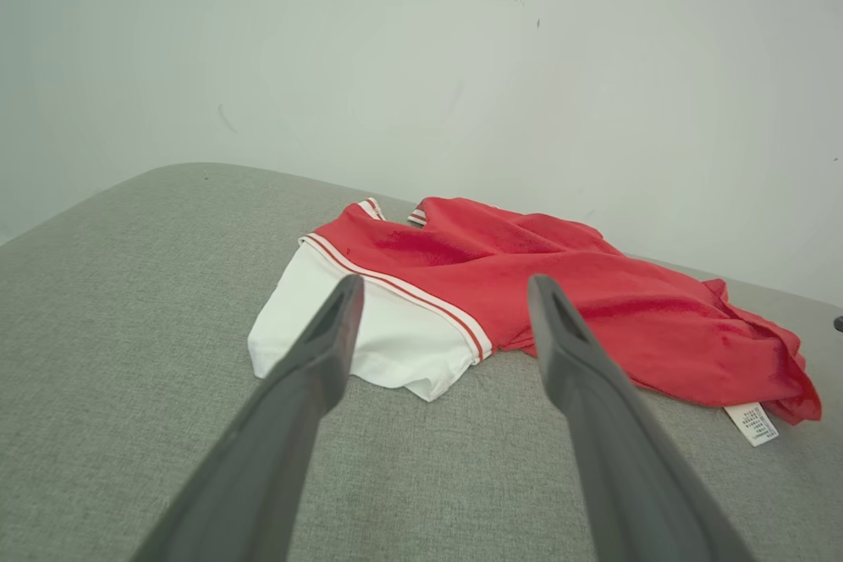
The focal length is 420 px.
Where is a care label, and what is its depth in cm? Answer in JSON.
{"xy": [750, 419], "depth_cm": 28.4}
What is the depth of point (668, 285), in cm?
34.5
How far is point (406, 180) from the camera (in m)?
0.627
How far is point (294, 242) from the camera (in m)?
0.342
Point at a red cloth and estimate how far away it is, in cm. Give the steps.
Position in the image: (694, 347)
Endpoints: (336, 248), (798, 347)
Size in the image = √((798 - 336)² + (347 - 248)²) = 472 px
Actual size ≈ 35.3 cm
Distance = focal length × actual size / size in the image = 420 × 35.3 / 472 = 31.4 cm
